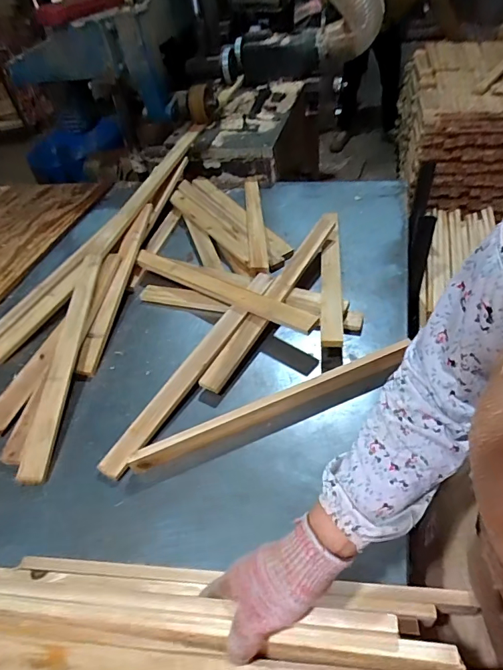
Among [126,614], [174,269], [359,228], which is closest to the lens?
[126,614]

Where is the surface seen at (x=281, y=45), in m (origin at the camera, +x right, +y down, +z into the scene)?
(0.103, -0.978, 1.415)

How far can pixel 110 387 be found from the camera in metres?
0.774

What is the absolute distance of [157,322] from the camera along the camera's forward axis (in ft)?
2.899

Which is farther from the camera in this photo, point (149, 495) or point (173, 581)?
point (149, 495)

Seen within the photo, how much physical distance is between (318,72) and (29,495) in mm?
1591

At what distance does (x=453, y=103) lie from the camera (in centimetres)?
154.7

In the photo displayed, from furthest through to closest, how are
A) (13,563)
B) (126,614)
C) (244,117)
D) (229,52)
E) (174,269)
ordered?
(229,52), (244,117), (174,269), (13,563), (126,614)

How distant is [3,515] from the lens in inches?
24.18

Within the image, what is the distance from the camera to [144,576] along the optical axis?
1.661 ft

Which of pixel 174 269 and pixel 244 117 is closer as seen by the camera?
pixel 174 269

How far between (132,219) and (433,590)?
3.117 ft

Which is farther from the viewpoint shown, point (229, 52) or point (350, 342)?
point (229, 52)

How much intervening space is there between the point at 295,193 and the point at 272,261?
30.3 cm

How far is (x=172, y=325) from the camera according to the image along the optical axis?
872 mm

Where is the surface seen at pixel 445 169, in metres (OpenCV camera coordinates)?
(0.778, -0.665, 1.680)

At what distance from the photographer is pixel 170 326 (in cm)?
86.8

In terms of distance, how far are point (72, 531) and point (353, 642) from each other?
404 mm

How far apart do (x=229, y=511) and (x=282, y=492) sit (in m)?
0.081

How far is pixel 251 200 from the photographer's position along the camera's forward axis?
44.74 inches

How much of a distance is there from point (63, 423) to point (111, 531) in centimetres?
21.7

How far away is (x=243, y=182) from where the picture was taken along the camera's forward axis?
4.061ft

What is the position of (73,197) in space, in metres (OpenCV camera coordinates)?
(-0.568, -0.438, 1.334)
